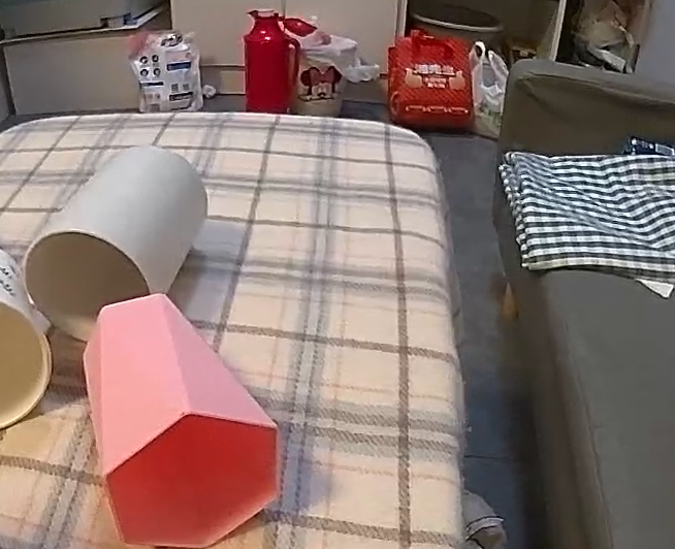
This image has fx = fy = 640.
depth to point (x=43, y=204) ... 42.5 cm
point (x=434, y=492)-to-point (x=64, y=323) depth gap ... 5.6 cm
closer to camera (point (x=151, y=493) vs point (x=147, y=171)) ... point (x=151, y=493)
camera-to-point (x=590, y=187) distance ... 89.2 cm
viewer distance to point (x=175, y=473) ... 19.7 cm
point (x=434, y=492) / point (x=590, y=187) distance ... 76.0 cm
